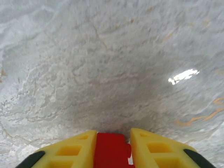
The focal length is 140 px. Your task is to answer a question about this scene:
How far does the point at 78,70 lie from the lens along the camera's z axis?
8.6 centimetres

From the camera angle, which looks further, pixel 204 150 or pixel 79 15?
pixel 204 150

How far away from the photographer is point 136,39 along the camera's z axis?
0.244ft

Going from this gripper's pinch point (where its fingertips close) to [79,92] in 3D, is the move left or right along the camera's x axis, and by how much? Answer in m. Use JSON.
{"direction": "left", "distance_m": 0.023}

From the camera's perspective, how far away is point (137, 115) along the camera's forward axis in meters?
0.09

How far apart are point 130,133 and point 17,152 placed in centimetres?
10.8

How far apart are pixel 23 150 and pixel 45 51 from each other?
3.76 inches

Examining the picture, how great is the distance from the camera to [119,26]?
0.07 metres

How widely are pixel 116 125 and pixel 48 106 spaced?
0.05 m

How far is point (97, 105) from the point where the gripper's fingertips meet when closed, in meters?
0.02

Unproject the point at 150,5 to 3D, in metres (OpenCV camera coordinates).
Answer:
(0.019, -0.040, 0.068)

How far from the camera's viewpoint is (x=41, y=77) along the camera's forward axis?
9.1 cm

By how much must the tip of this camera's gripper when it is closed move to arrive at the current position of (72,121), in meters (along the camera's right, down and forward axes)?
(-0.031, -0.007, 0.008)

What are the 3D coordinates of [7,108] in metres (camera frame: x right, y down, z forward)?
(-0.082, 0.019, 0.105)

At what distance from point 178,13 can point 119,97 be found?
0.06 meters

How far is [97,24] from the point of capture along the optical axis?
0.244 feet

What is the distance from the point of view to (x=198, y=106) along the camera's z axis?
84 millimetres

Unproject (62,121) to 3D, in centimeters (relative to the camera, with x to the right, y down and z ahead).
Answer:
(-3.8, 2.9, 10.3)

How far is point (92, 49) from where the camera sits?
8.0cm

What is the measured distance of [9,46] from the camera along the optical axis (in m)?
0.09

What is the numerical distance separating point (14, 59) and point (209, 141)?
142 mm

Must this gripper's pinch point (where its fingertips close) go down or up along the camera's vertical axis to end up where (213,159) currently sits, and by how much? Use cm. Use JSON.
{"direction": "down", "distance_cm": 1.8}

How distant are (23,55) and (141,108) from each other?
0.273 feet
